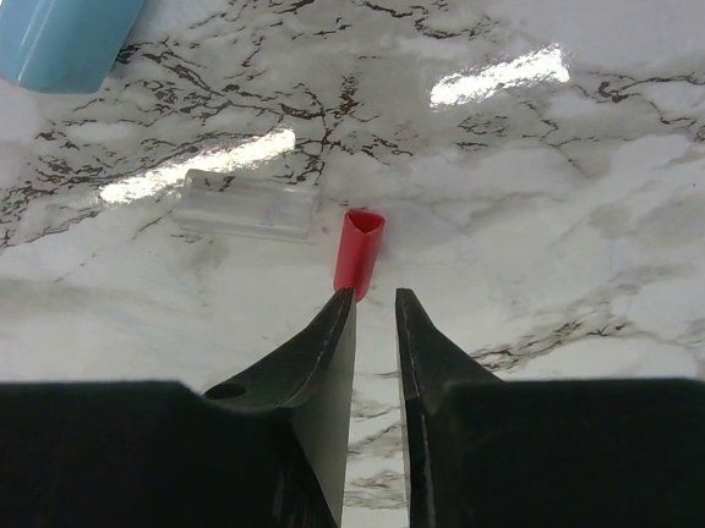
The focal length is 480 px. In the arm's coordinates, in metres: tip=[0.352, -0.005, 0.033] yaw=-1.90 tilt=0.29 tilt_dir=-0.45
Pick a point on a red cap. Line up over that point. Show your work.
Red cap: pixel (359, 253)
Going straight down, the gripper lands at: (374, 270)
Offset right in the image ≈ -0.005 m
Offset up in the image ≈ 0.009 m
Image right, in the arm's axes = (cos(yaw), sin(yaw)) = (cos(-1.90), sin(-1.90)) = (-0.323, -0.946)
Image up, in the arm's axes = (-sin(yaw), cos(yaw)) = (0.946, -0.323)
Move = offset right × image right + offset up × image up = -0.005 × (-0.323, -0.946) + 0.009 × (0.946, -0.323) = (0.010, 0.002) m
Goal = tip + move = (0.352, -0.005) + (0.010, 0.002) = (0.362, -0.003) m
Length of the move = √(0.010² + 0.002²) = 0.010 m
Lined up before moving (within 0.02 m)? 0.010 < 0.02, so yes
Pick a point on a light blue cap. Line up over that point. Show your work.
Light blue cap: pixel (74, 9)
Going straight down, the gripper lands at: (374, 270)
Offset right in the image ≈ -0.060 m
Offset up in the image ≈ 0.084 m
Image right, in the arm's axes = (cos(yaw), sin(yaw)) = (cos(-1.90), sin(-1.90)) = (-0.323, -0.946)
Image up, in the arm's axes = (-sin(yaw), cos(yaw)) = (0.946, -0.323)
Move = offset right × image right + offset up × image up = -0.060 × (-0.323, -0.946) + 0.084 × (0.946, -0.323) = (0.099, 0.030) m
Goal = tip + move = (0.352, -0.005) + (0.099, 0.030) = (0.451, 0.025) m
Length of the move = √(0.099² + 0.030²) = 0.103 m
Lined up before moving (within 0.02 m)? 0.103 ≥ 0.02, so no
